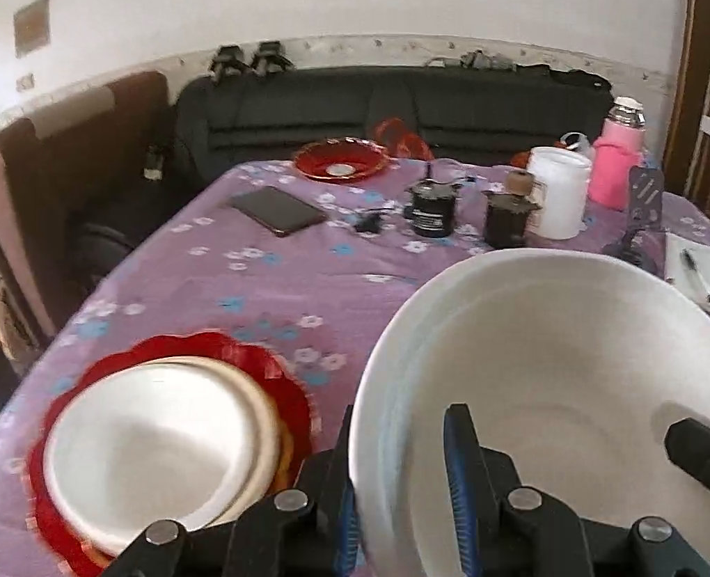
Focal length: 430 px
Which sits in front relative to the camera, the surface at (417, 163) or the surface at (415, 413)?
the surface at (415, 413)
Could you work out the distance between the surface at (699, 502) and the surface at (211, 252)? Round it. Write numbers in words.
twenty inches
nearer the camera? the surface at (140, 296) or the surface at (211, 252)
the surface at (140, 296)
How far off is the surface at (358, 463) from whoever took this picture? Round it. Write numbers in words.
four inches
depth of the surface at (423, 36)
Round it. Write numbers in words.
fifty-nine inches
